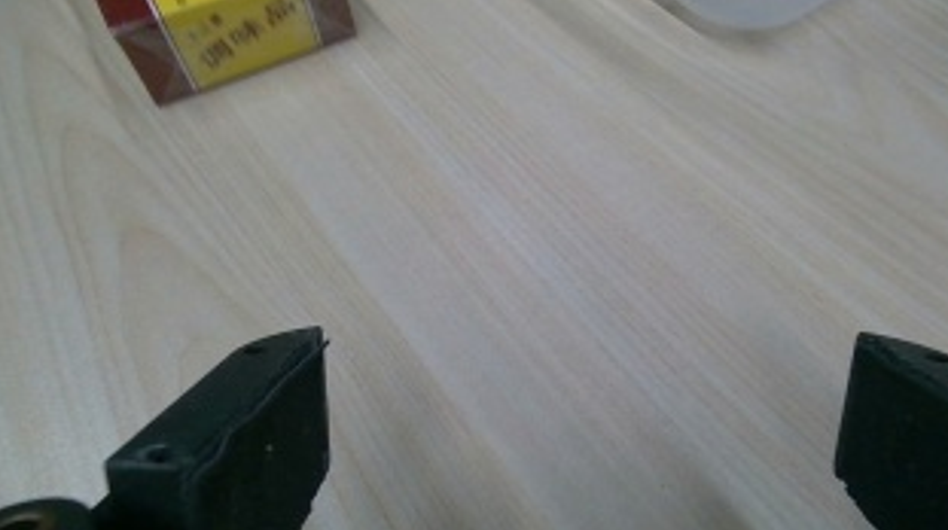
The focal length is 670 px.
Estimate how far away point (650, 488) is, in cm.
12.3
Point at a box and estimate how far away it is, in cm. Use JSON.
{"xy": [214, 13], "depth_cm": 16.6}
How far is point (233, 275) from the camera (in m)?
0.15
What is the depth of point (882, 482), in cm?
8.4
